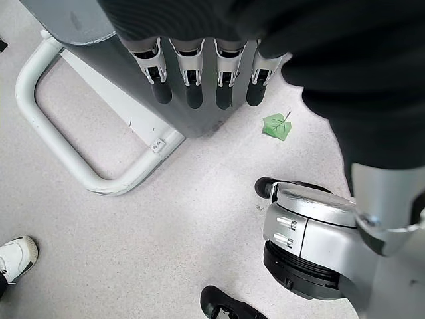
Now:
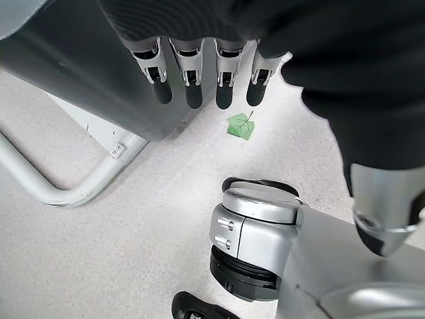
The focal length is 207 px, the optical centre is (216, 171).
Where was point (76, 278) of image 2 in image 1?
[113, 263]
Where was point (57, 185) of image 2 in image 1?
[101, 174]
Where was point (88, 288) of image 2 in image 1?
[123, 272]
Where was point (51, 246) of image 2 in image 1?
[92, 231]
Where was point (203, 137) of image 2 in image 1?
[238, 136]
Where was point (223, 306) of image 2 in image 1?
[250, 304]
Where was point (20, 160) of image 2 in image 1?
[70, 150]
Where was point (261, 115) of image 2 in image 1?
[298, 116]
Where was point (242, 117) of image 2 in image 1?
[279, 118]
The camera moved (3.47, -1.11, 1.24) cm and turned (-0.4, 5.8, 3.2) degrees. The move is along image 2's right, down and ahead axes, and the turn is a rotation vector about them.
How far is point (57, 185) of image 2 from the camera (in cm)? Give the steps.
Match in image 1: (101, 174)
Lens distortion: small
With the camera's turn undone = (101, 174) rotated by (0.4, -5.8, -3.2) degrees = (72, 180)
Parallax in x = 72 - 57 = 15 px
Pixels from centre = 72 - 216 = -144 px
Depth = (focal length * move right - pixels from centre * move ahead) / parallax = (207 * 3.47 - (-144) * 1.24) / 15 = (718.29 - (-178.56)) / 15 = 896.85 / 15 = 59.8 cm
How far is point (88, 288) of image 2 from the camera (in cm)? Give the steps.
Match in image 1: (123, 272)
Lens distortion: small
With the camera's turn undone = (123, 272) rotated by (0.4, -5.8, -3.2) degrees = (103, 281)
Parallax in x = 103 - 88 = 15 px
Pixels from centre = 103 - 216 = -113 px
Depth = (focal length * move right - pixels from centre * move ahead) / parallax = (207 * 3.47 - (-113) * 1.24) / 15 = (718.29 - (-140.12)) / 15 = 858.41 / 15 = 57.2 cm
